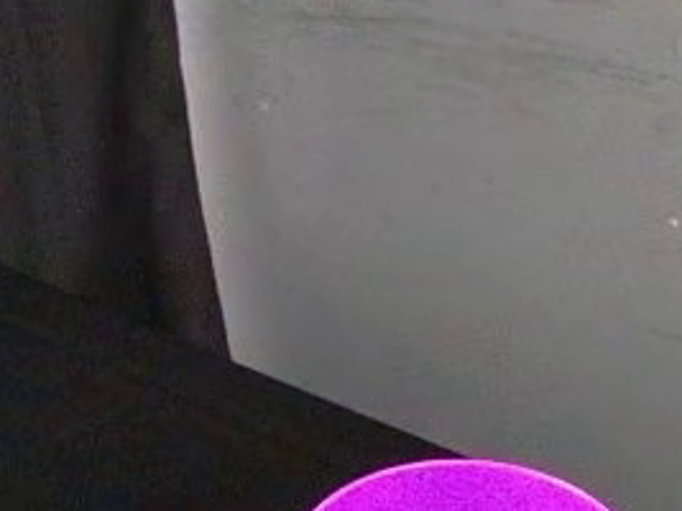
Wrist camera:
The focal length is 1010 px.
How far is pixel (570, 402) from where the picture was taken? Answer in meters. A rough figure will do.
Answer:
0.83 meters.
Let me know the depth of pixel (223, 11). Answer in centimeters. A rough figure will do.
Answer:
95 centimeters.
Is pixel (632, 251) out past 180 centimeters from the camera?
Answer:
No.
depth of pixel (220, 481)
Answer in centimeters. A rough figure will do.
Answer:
51 centimeters.
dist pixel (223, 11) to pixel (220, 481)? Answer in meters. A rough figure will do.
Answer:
0.56 meters.
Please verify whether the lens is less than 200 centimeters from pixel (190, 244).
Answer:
Yes.
